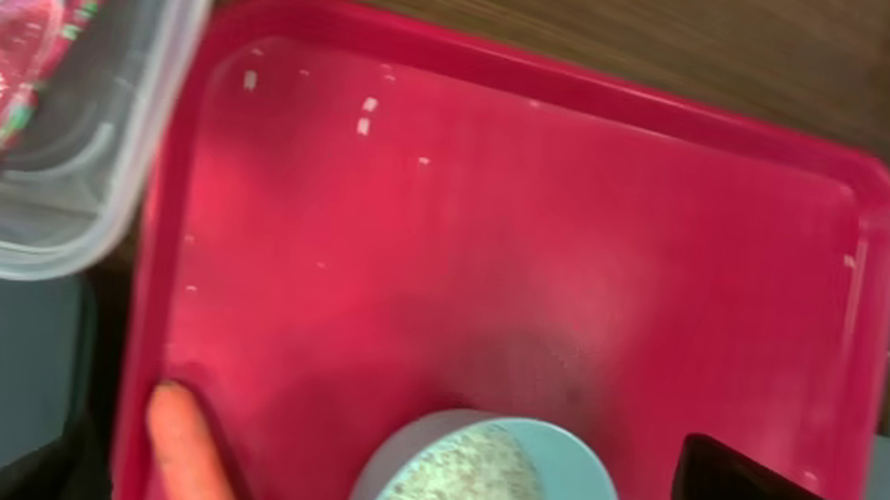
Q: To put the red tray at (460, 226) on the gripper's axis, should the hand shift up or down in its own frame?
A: down
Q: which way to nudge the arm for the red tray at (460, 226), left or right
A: right
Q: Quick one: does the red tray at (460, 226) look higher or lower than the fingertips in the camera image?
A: higher
